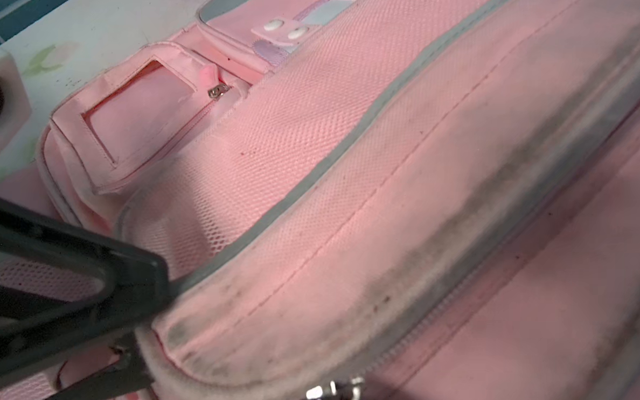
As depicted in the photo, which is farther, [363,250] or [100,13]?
[100,13]

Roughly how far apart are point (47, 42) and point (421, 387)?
562 millimetres

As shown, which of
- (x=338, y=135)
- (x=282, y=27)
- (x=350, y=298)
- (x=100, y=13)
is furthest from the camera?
(x=100, y=13)

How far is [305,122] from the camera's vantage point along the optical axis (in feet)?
0.50

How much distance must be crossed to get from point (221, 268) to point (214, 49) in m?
0.21

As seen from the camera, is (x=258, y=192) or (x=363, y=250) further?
(x=258, y=192)

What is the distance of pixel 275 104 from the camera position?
161mm

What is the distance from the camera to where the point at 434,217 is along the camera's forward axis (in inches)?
3.81

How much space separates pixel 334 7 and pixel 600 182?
0.21 m

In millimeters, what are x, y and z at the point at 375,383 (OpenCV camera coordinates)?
(14, 45, 94)

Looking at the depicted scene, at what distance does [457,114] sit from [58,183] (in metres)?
0.23

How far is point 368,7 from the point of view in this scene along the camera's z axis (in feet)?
0.60

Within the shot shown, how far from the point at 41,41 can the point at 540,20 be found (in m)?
0.55

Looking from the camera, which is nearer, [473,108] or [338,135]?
[473,108]

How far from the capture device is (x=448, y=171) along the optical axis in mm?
101

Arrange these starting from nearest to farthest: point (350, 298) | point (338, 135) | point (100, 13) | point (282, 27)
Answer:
1. point (350, 298)
2. point (338, 135)
3. point (282, 27)
4. point (100, 13)

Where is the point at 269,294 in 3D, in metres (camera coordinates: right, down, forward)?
(-0.014, 0.025, 0.103)

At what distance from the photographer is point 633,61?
10.2 centimetres

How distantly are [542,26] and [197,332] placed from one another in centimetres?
14.1

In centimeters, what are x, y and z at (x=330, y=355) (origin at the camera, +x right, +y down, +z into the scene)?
(0.3, 3.6, 8.8)

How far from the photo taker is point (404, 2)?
0.17 metres

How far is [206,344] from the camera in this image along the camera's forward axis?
10.0cm

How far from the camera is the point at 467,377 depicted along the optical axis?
0.09 meters
